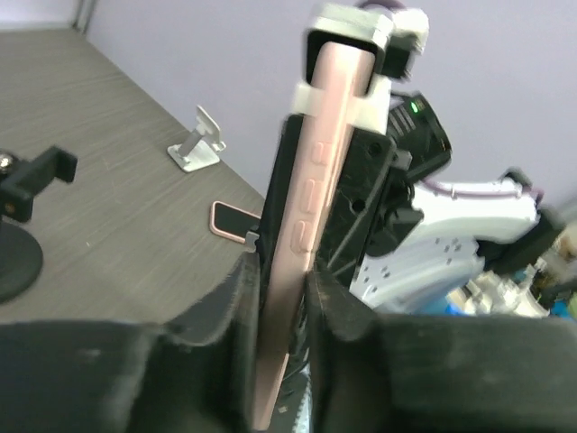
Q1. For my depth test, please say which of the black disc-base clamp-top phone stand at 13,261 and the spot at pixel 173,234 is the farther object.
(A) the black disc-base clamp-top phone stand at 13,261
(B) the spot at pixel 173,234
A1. (B)

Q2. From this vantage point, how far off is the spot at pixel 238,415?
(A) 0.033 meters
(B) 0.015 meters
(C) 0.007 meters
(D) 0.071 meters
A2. (D)

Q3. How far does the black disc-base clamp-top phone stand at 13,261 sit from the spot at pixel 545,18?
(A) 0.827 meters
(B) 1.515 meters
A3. (A)

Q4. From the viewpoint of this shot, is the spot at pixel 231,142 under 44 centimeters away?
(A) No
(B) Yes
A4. (A)

